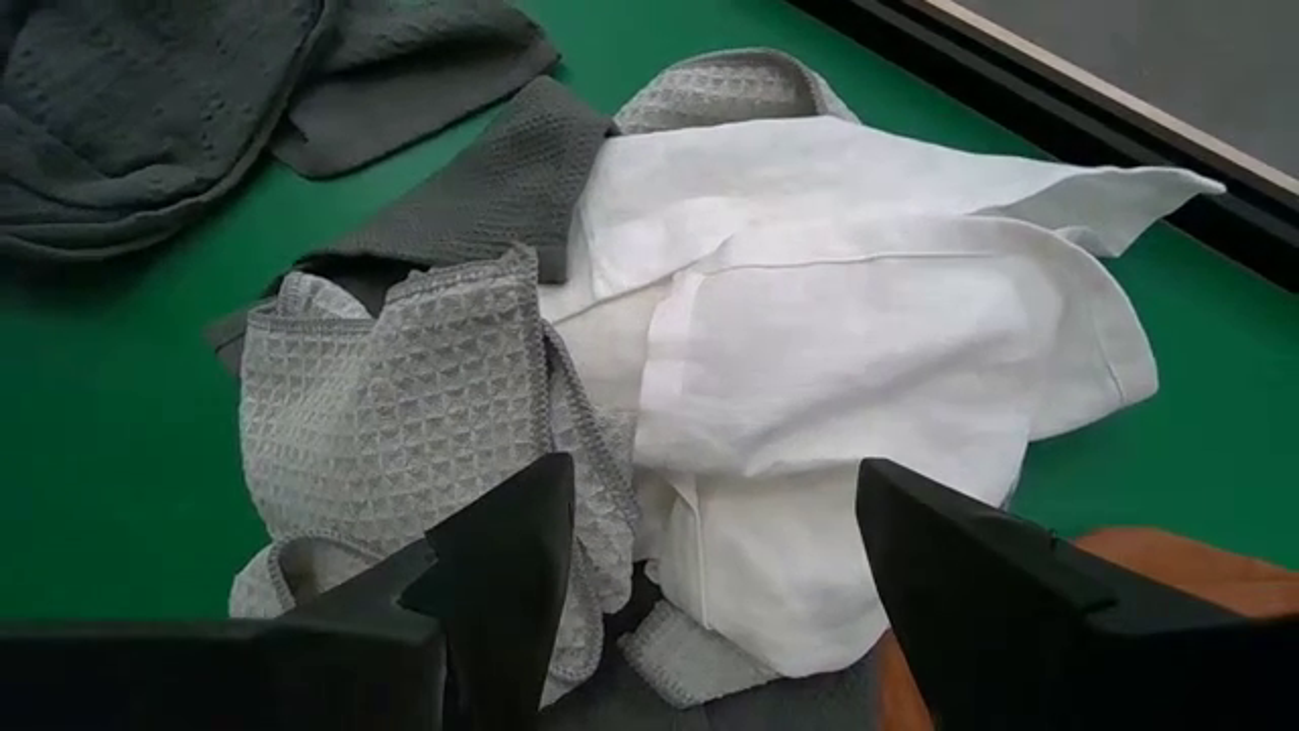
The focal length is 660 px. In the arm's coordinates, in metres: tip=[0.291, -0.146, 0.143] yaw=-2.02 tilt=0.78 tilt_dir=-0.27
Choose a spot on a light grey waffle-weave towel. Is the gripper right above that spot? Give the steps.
Light grey waffle-weave towel: pixel (408, 403)
Going straight down, the gripper lands at: (750, 560)
Offset right in the picture ~ -0.096 m
Offset up in the picture ~ 0.042 m
Picture right, in the arm's axes = (cos(yaw), sin(yaw)) = (cos(-2.02), sin(-2.02)) = (-0.434, -0.901)
Picture up, in the arm's axes = (-sin(yaw), cos(yaw)) = (0.901, -0.434)
Move = offset right * picture right + offset up * picture up = -0.096 * (-0.434, -0.901) + 0.042 * (0.901, -0.434) = (0.080, 0.068) m
Goal = tip + move = (0.291, -0.146) + (0.080, 0.068) = (0.371, -0.078) m
Length of the move = sqrt(0.080**2 + 0.068**2) = 0.105 m
Lined up (within 0.02 m)? 0.105 >= 0.02, so no
